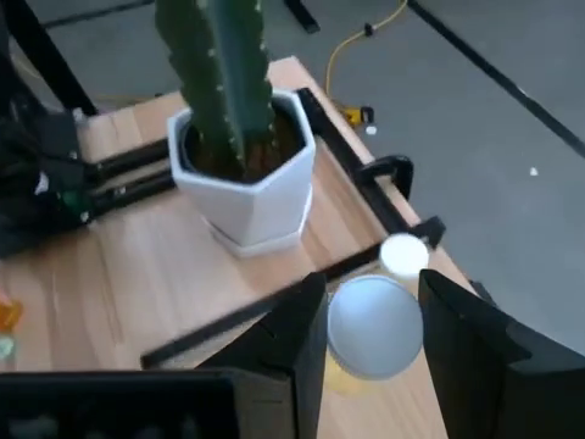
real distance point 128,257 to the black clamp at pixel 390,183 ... 32.2cm.
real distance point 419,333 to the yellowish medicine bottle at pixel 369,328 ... 1.3cm.
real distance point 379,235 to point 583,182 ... 143.6cm.
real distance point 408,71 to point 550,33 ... 85.6cm.
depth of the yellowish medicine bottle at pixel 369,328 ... 9.8cm.
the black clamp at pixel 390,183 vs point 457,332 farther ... The black clamp at pixel 390,183.
